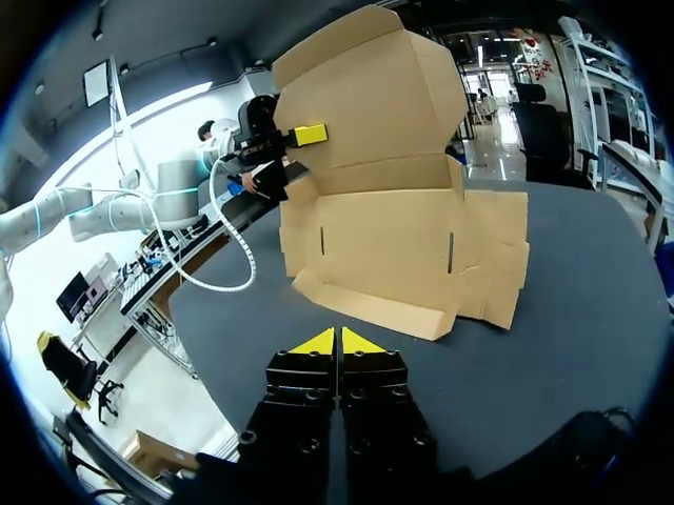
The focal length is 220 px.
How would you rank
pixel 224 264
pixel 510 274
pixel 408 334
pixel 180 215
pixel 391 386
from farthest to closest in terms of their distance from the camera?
pixel 224 264 > pixel 180 215 > pixel 408 334 > pixel 510 274 > pixel 391 386

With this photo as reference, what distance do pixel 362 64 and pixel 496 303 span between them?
0.28 metres

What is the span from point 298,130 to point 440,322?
0.944 feet

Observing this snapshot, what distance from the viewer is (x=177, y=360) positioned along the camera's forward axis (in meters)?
1.06

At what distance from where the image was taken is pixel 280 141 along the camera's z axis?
11.36 inches

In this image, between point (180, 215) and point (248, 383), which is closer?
point (248, 383)

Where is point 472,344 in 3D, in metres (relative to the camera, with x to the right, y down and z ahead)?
(0.138, 0.095, 0.187)

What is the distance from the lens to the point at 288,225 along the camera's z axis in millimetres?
357

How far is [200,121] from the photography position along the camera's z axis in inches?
98.14

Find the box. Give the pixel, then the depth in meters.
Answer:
(405,231), 0.244 meters

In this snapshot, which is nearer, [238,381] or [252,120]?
[238,381]

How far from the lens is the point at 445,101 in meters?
0.15

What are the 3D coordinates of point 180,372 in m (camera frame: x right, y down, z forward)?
(-1.270, 0.961, 1.241)

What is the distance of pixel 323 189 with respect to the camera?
312mm

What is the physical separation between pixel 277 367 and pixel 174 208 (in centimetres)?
41.5

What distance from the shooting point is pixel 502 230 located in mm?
161

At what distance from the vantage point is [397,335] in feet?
0.78

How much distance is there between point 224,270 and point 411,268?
50.5cm
